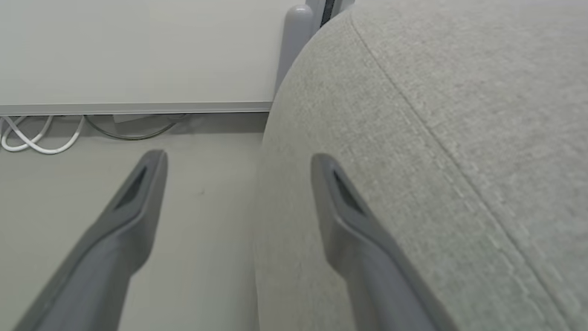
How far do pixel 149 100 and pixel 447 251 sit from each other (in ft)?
1.672

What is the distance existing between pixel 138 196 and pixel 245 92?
1.657ft

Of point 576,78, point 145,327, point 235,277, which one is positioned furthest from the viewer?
point 235,277

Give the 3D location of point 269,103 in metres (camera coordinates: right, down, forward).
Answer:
(-0.042, -0.104, 0.597)

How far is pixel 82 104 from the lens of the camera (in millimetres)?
507

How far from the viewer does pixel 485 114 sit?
5.56 inches

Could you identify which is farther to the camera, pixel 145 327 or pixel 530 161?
pixel 145 327

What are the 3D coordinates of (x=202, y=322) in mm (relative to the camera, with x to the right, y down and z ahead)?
(-102, 174, 400)

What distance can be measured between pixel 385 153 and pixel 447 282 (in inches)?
2.17

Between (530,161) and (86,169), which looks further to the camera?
(86,169)

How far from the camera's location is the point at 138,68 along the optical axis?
1.617 feet

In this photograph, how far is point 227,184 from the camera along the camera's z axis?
0.555 metres

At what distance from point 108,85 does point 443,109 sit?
0.490m

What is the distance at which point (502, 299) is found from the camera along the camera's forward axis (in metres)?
0.102

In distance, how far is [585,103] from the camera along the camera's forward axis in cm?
13.7

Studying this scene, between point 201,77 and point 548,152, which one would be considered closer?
point 548,152

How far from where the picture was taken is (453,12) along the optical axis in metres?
0.208

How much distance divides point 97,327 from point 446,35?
192 millimetres

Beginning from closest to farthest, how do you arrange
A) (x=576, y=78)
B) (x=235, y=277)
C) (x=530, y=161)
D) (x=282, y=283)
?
1. (x=530, y=161)
2. (x=576, y=78)
3. (x=282, y=283)
4. (x=235, y=277)

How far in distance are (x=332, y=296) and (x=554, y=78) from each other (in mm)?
121

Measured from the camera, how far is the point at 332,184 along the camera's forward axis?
94 millimetres

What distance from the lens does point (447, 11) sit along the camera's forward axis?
0.211 metres

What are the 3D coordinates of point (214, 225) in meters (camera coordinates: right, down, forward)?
(-0.111, 0.083, 0.497)
